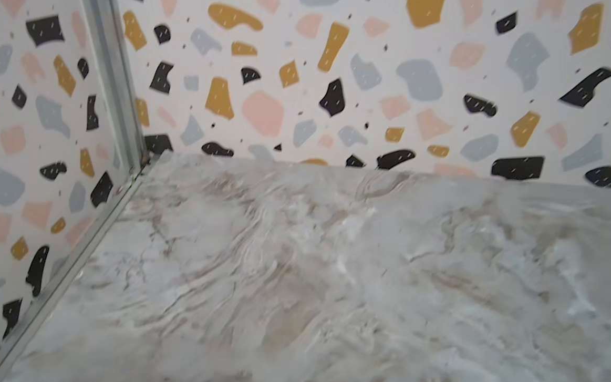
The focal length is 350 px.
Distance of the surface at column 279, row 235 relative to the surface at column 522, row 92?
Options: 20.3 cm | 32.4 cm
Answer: 32.4 cm
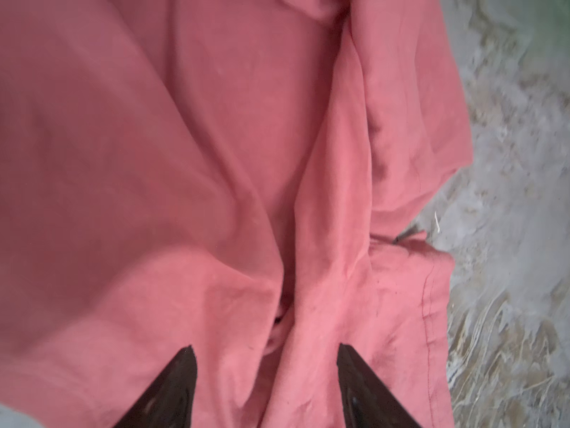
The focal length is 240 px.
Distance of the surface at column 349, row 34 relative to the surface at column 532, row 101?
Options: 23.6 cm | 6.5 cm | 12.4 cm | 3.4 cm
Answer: 23.6 cm
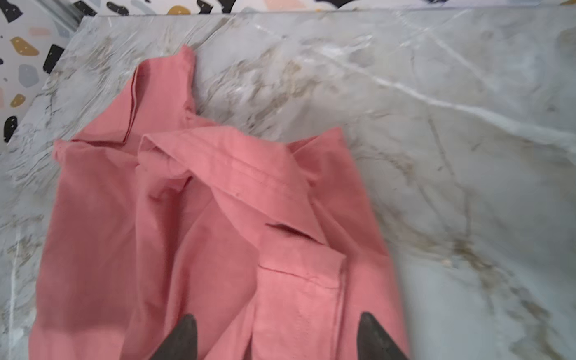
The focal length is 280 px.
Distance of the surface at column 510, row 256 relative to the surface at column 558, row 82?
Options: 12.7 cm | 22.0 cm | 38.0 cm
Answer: 12.7 cm
